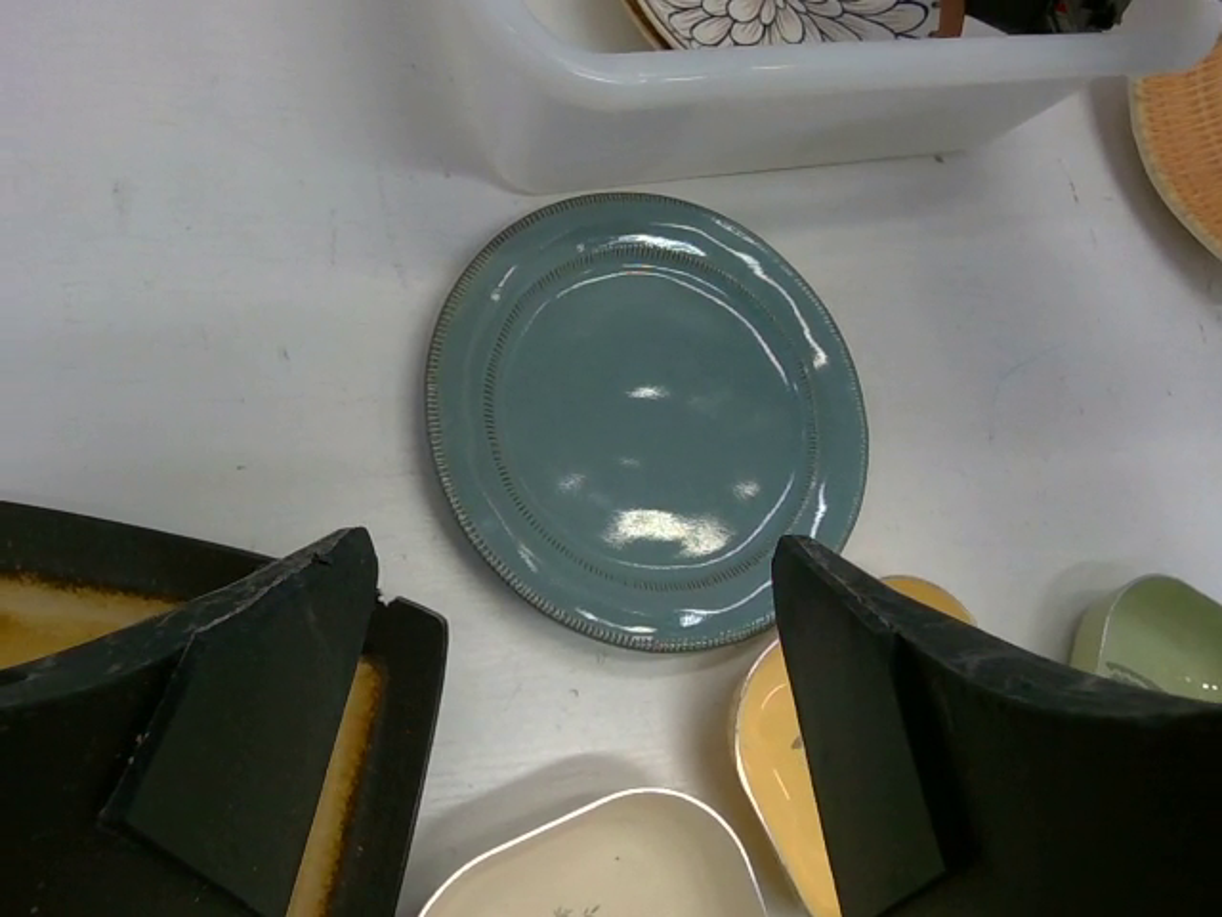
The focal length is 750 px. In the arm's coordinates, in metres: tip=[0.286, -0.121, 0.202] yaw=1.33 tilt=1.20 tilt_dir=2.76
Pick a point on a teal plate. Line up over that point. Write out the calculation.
Teal plate: at (650, 409)
Spot straight below the gripper: (442, 621)
Gap right in the picture ≈ 0.092 m
Gap up in the picture ≈ 0.101 m
Picture right, in the arm's axes = (cos(yaw), sin(yaw)) = (cos(1.33), sin(1.33)) = (0.238, 0.971)
Picture up, in the arm's axes = (-sin(yaw), cos(yaw)) = (-0.971, 0.238)
Move = gap right * picture right + gap up * picture up = 0.092 * (0.238, 0.971) + 0.101 * (-0.971, 0.238) = (-0.076, 0.113) m
Goal = tip + move = (0.286, -0.121) + (-0.076, 0.113) = (0.210, -0.008) m
Length of the move = sqrt((-0.076)^2 + 0.113^2) = 0.136 m
Lined up before the move (within 0.02 m)? 0.136 >= 0.02, so no
